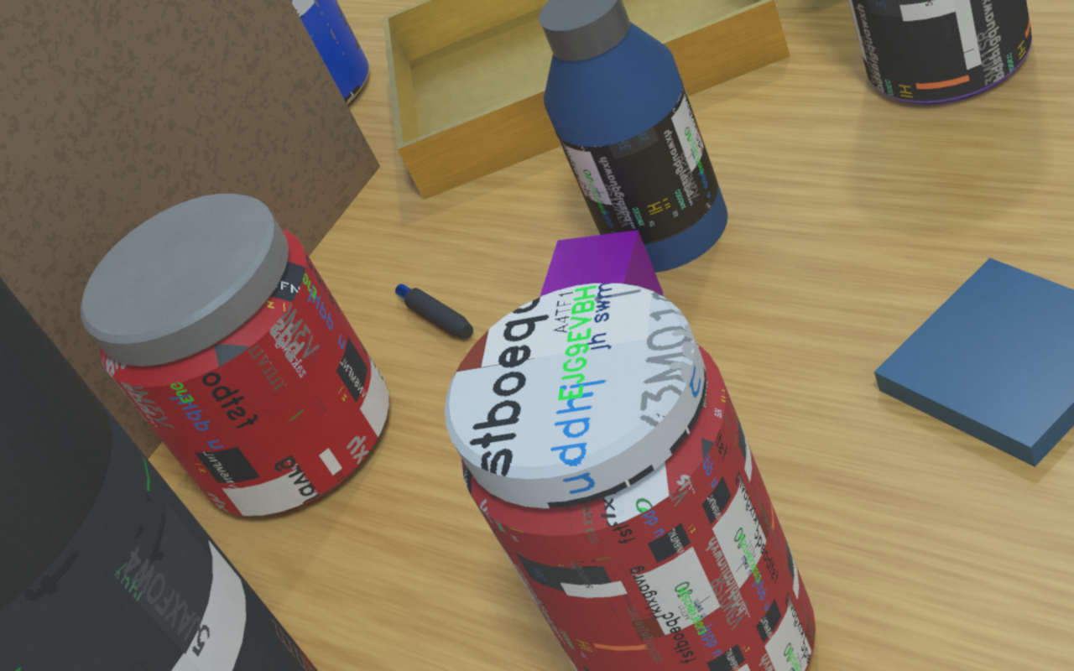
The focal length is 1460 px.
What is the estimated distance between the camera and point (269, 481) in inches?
20.83

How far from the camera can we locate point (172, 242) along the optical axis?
0.522 metres

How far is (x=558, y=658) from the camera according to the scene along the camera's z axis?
456 mm

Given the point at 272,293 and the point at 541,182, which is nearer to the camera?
the point at 272,293

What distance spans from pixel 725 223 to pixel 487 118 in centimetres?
12.7

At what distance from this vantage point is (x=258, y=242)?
0.501 meters

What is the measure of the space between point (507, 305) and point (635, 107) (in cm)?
10.8

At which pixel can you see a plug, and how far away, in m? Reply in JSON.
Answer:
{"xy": [435, 311], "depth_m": 0.588}

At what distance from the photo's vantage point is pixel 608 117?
1.709 feet

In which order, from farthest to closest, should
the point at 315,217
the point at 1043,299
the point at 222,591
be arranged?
the point at 315,217, the point at 1043,299, the point at 222,591

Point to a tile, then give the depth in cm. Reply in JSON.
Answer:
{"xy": [993, 361], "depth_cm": 46.6}

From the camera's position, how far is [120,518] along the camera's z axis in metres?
0.346

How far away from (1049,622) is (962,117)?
23.5 centimetres

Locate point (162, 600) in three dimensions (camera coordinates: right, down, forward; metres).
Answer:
(-0.091, 0.065, 0.357)

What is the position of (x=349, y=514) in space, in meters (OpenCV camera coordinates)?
(-0.068, 0.065, 0.535)

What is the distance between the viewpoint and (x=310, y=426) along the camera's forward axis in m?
0.523

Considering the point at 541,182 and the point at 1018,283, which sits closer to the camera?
the point at 1018,283

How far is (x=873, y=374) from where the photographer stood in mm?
493

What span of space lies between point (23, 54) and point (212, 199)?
0.282ft
